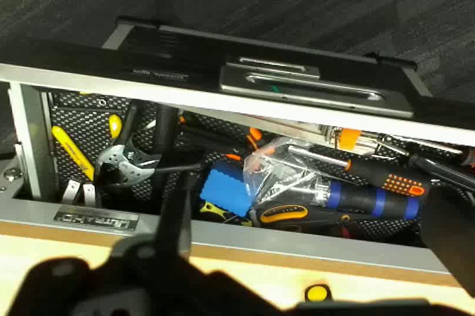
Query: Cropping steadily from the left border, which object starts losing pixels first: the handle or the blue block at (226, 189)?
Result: the blue block
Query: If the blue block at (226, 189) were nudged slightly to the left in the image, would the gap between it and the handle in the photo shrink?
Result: no
